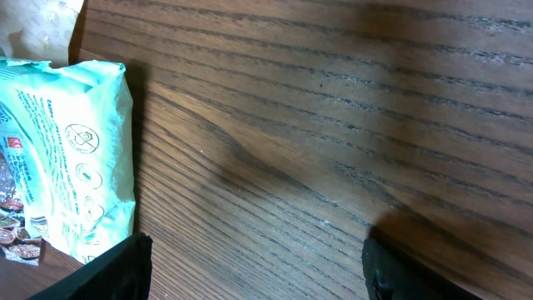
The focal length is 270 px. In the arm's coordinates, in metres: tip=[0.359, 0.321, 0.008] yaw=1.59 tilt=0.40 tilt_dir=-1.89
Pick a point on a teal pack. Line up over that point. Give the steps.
Teal pack: at (65, 104)
Where the gripper would land: (280, 222)
Offset right in the image ~ -0.077 m
Offset up in the image ~ 0.047 m
Image right, in the arm's axes = (cos(yaw), sin(yaw)) = (cos(1.59), sin(1.59)) = (-0.019, 1.000)
Image up, in the arm's axes = (-sin(yaw), cos(yaw)) = (-1.000, -0.019)
Move = offset right * image right + offset up * image up = -0.077 * (-0.019, 1.000) + 0.047 * (-1.000, -0.019) = (-0.046, -0.078) m
Target = tip + move = (0.359, 0.321) + (-0.046, -0.078) = (0.313, 0.243) m
Length of the move = sqrt((-0.046)**2 + (-0.078)**2) = 0.091 m
Lined up already (within 0.02 m)? 0.091 >= 0.02, so no
